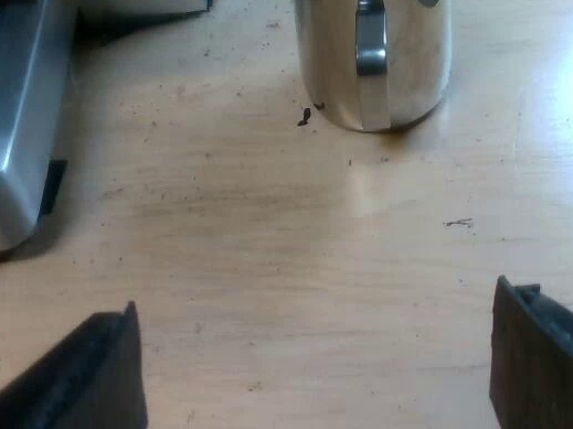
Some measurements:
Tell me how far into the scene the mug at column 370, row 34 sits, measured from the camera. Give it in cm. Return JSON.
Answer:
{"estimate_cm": 27.9}
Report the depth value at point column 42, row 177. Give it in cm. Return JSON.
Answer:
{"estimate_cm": 34.1}
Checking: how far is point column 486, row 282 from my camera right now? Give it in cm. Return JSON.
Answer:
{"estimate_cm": 29.4}
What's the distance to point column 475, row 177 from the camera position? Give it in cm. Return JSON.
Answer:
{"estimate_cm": 32.8}
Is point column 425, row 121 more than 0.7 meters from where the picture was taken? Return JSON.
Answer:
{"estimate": false}
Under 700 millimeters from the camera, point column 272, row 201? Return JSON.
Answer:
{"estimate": true}
